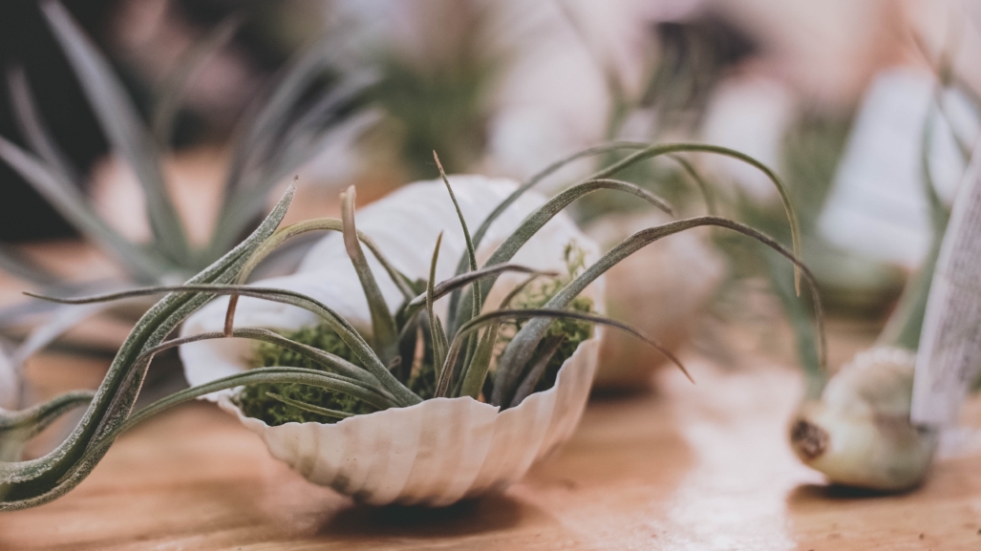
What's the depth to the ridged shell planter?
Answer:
Maybe 251 mm.
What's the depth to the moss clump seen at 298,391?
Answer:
Maybe 264 mm.
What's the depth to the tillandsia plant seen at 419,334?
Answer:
Maybe 275 mm.
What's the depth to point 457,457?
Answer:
Maybe 255 mm.
